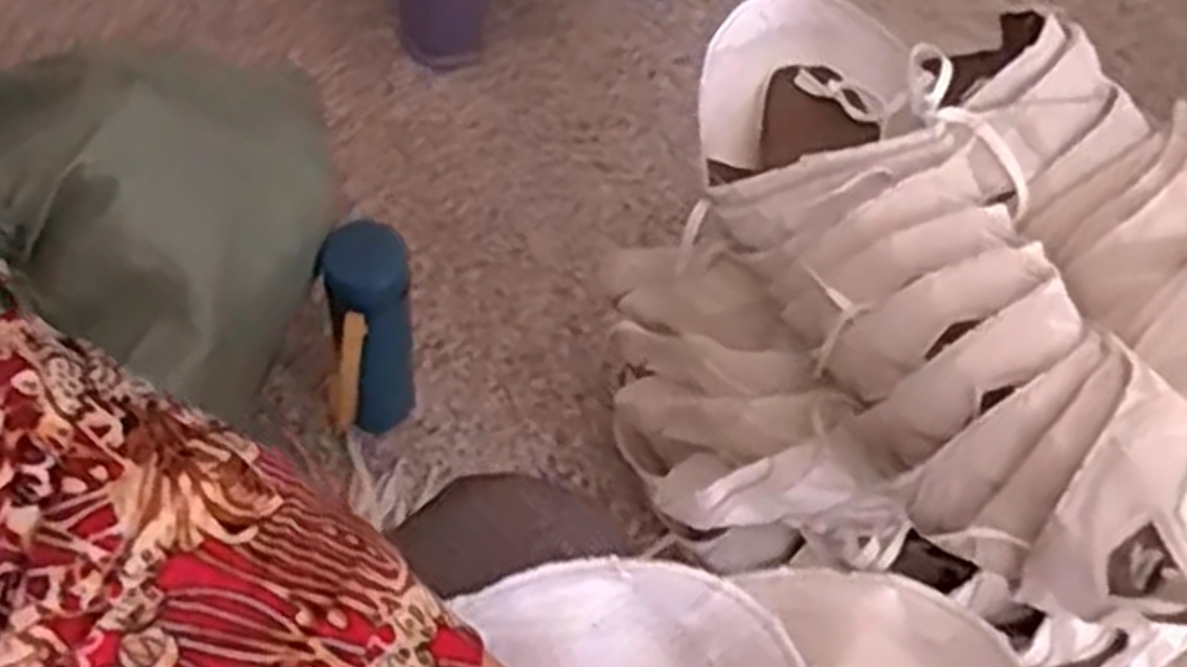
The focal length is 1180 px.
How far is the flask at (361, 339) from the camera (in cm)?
92.3
